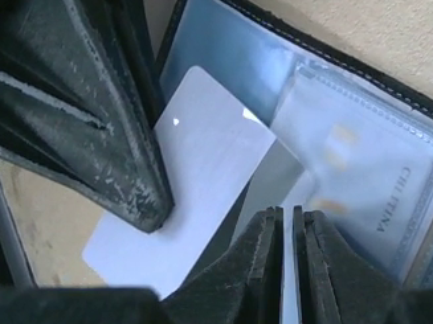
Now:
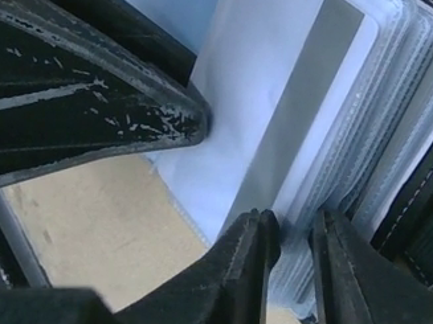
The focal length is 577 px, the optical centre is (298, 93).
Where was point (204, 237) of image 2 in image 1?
out of view
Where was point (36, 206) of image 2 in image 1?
[49, 247]
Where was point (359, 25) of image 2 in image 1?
moved
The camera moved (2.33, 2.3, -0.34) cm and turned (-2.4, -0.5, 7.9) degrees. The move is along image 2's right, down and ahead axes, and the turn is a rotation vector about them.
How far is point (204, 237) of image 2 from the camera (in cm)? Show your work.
Same point in image 1: out of view, so can't triangulate
Depth ≈ 17.6 cm
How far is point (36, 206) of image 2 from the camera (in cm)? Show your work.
Same point in image 1: (49, 247)
Lens distortion: small
Without the rotation = (49, 247) rotated by (2.4, 0.5, -7.9) degrees = (79, 253)
Shift in y = 253 - 206 = 47 px
Pixels from centre = 253 - 93 = 160 px
Depth = (focal length · move down - pixels from centre · move ahead) / shift = (577 · 2.3 - 160 · (-0.34)) / 47 = (1327.1 - (-54.4)) / 47 = 1381.5 / 47 = 29.4 cm
